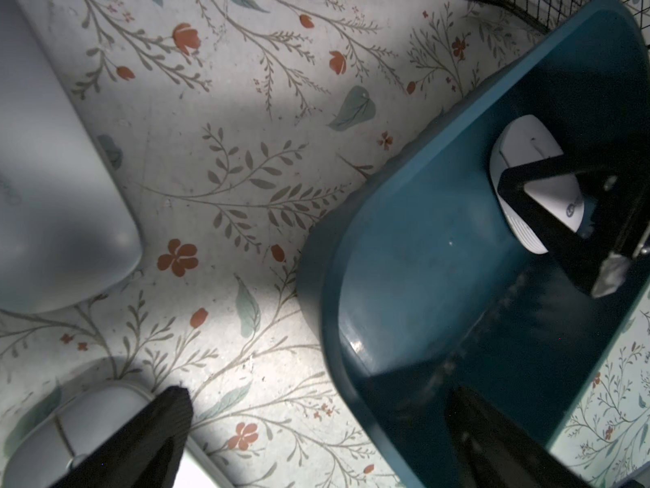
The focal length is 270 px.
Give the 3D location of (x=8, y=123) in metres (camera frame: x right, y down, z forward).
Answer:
(-0.100, -0.035, 0.081)

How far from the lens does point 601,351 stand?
16.1 cm

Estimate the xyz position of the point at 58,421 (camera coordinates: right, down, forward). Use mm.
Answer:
(-102, 64, 100)

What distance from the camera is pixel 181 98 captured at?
0.122 m

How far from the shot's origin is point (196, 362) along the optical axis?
132 mm

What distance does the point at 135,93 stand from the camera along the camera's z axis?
0.374 feet

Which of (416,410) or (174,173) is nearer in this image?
(174,173)

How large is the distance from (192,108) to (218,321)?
0.315 ft

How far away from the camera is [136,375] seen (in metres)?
0.122

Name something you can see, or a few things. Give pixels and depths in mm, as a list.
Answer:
- teal storage box (432, 274): 185 mm

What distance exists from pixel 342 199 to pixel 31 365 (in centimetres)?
15.7

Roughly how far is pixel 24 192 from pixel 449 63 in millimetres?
229

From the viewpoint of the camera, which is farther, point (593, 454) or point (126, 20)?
point (593, 454)

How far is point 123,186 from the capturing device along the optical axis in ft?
0.376

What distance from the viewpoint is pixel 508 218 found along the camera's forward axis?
0.203 metres

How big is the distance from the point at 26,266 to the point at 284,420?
134 millimetres

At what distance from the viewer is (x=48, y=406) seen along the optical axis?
0.109 metres

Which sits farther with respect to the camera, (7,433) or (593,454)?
(593,454)
